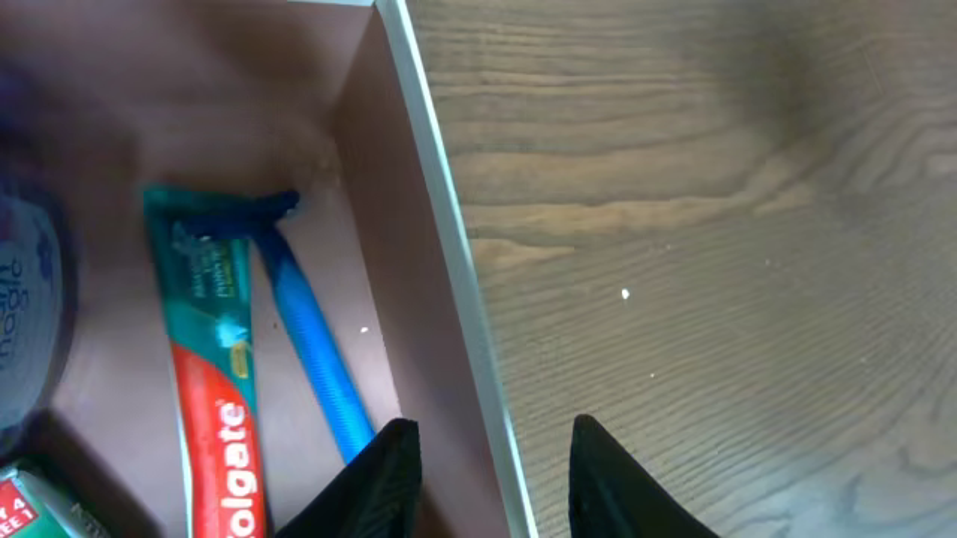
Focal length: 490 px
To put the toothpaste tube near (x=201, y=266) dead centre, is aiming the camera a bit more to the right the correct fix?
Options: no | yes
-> no
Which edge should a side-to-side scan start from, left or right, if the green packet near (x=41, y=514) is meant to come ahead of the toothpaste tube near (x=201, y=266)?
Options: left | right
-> left
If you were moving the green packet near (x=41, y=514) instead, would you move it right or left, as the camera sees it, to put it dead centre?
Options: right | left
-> right
